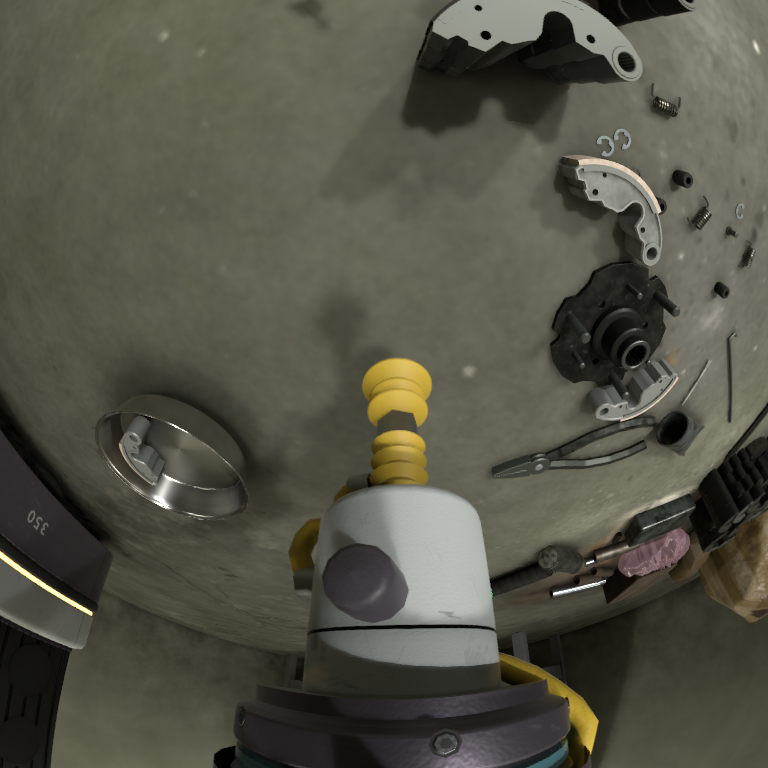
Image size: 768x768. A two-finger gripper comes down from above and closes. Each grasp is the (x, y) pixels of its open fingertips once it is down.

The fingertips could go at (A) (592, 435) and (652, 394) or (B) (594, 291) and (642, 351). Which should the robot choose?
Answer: B

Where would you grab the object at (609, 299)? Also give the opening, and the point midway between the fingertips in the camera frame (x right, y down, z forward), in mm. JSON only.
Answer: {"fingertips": [[580, 410], [628, 374]], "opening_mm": 48, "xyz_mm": [170, 7, 232]}

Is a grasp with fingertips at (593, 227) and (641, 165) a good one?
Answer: Yes

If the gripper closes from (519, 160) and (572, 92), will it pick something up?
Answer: No

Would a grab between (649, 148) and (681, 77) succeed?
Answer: Yes

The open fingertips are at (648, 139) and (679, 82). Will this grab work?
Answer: Yes

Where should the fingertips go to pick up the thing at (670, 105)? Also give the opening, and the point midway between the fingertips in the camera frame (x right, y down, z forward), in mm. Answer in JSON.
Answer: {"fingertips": [[647, 122], [669, 85]], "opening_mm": 33, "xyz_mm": [152, -155, 103]}

